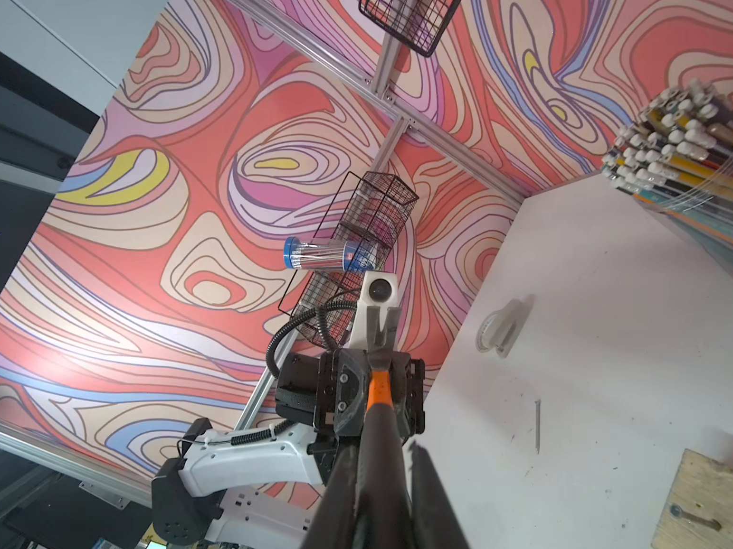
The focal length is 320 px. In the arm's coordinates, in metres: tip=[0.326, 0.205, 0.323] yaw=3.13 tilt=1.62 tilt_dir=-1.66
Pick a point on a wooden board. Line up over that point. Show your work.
Wooden board: pixel (726, 493)
Going straight down, the gripper lands: below the image
Offset right in the image ≈ 0.027 m
Offset up in the image ≈ 0.095 m
Image right, in the arm's axes = (cos(yaw), sin(yaw)) = (cos(3.13), sin(3.13)) = (-1.000, 0.012)
Image up, in the arm's axes = (-sin(yaw), cos(yaw)) = (-0.012, -1.000)
Move = offset right · image right + offset up · image up = 0.027 · (-1.000, 0.012) + 0.095 · (-0.012, -1.000) = (-0.028, -0.095) m
Goal = tip + move = (0.326, 0.205) + (-0.028, -0.095) = (0.298, 0.110) m
Length of the move = √((-0.028)² + (-0.095)²) = 0.099 m
Lined up before moving (within 0.02 m)? 0.099 ≥ 0.02, so no
